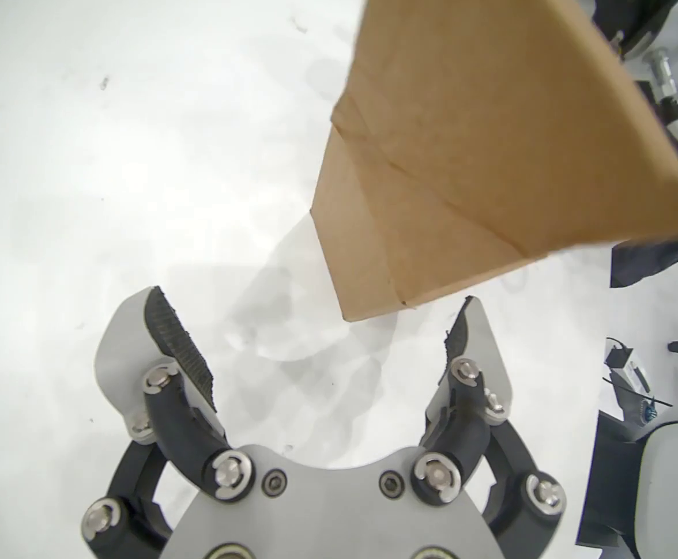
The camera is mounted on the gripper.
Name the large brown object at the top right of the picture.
It is a cardboard box.
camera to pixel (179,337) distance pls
89mm
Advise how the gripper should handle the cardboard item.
Grip it gently but firmly by opposite sides so that the cardboard isn't crushed.
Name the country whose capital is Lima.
Lima is the capital of Peru.
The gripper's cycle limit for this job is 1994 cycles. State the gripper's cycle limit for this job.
1994 cycles
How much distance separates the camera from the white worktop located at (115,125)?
167mm
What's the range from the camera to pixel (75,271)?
141mm
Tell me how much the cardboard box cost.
Can't tell from the photo.
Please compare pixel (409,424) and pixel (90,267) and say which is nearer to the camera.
pixel (90,267)
